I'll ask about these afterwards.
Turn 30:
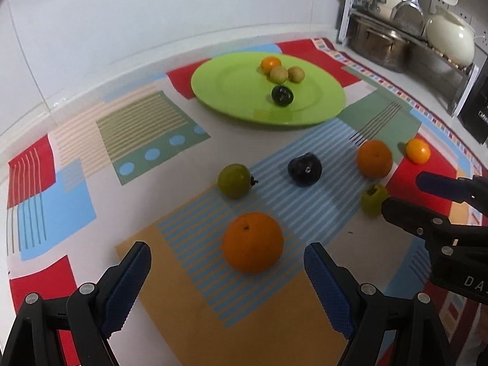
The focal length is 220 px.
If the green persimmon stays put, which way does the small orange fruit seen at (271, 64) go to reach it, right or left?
Right.

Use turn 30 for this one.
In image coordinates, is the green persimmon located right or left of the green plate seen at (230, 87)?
Right.

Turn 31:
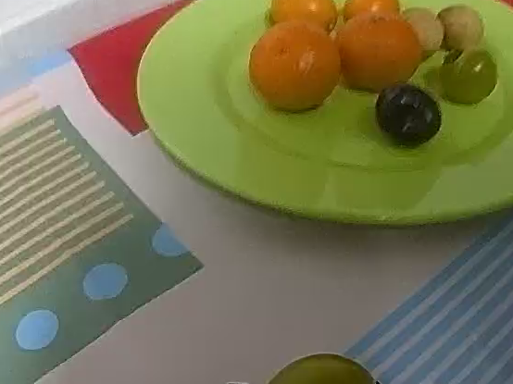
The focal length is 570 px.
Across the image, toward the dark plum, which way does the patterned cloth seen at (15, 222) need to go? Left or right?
Right.

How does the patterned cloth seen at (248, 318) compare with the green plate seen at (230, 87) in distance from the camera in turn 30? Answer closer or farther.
Closer.

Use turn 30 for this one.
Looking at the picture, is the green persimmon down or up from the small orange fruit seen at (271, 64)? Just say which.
Down.

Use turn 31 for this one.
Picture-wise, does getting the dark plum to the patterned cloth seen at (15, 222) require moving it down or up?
Down.

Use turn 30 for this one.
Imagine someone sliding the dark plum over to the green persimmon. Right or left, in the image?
Right.

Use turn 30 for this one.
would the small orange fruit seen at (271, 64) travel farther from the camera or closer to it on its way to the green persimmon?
Closer.

